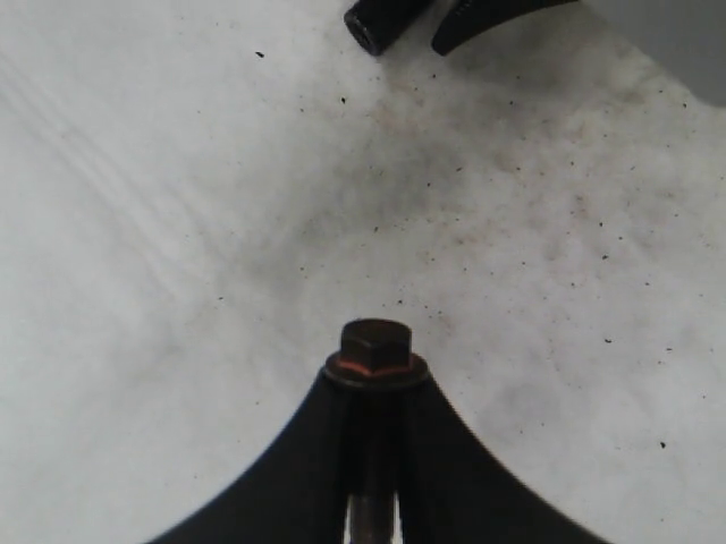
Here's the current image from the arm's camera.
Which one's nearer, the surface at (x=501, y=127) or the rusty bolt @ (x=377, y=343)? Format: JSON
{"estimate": "rusty bolt @ (x=377, y=343)"}
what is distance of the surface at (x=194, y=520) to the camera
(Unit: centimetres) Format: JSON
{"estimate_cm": 6.4}
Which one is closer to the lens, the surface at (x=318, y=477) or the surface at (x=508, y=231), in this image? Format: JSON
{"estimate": "surface at (x=318, y=477)"}
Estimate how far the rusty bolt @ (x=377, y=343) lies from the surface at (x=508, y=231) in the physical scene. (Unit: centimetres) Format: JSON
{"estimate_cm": 10.8}
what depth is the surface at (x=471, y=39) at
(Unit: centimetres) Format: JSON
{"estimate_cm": 19.7}
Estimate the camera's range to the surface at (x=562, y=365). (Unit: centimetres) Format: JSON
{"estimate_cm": 19.5}
